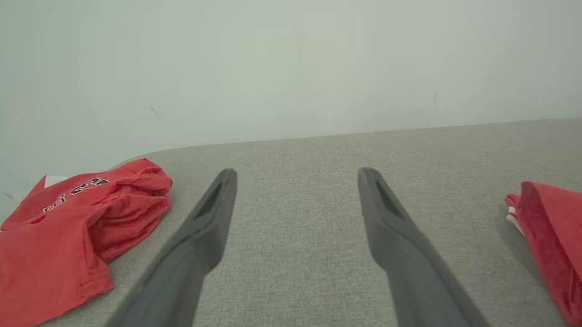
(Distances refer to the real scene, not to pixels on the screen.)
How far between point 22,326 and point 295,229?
233 mm

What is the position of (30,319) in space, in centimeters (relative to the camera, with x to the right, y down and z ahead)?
(-20.6, 12.4, 22.8)

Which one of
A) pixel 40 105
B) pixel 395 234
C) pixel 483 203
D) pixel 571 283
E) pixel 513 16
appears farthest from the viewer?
pixel 40 105

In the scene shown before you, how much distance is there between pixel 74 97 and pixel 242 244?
0.59 meters

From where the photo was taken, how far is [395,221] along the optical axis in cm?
8.5

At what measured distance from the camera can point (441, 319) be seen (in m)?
0.06

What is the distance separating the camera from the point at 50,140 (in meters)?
0.68

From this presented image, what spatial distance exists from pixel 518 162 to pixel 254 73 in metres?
0.46

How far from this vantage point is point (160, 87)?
620 millimetres

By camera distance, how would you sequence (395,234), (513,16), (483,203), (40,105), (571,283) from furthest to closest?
(40,105) → (513,16) → (483,203) → (571,283) → (395,234)

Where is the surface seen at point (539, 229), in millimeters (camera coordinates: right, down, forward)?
(180, 48, 211)

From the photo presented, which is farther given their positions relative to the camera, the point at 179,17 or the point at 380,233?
the point at 179,17

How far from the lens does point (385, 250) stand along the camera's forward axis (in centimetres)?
8.5

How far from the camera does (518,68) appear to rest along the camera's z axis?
0.58 m

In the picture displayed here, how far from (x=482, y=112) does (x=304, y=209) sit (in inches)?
20.75

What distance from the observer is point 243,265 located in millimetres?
254

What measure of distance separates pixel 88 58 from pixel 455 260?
0.70 m

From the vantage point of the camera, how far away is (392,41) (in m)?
0.57

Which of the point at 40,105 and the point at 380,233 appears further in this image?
the point at 40,105

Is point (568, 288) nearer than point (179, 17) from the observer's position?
Yes

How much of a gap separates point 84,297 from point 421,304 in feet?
0.86

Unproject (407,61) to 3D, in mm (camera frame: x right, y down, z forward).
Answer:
(226, -198, 586)

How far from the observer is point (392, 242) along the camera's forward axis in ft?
0.27
